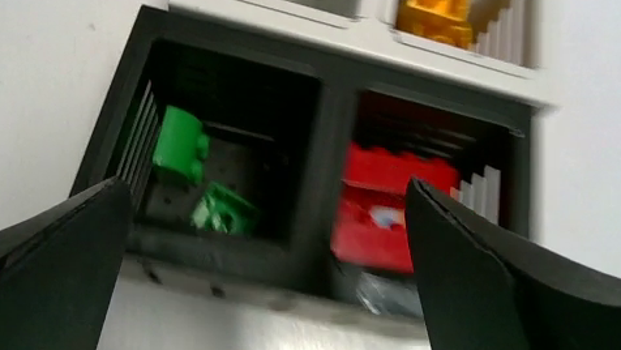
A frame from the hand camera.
teleop check: sideways distance from claw to the small green lego seen at x=223, y=212?
(A) 3.0 cm to the right (B) 3.0 cm to the left
-> (B)
how far away is the small green lego seen at x=223, y=212 from the camera in this shot
(A) 9.4 cm (B) 28.5 cm (C) 16.3 cm
-> (B)
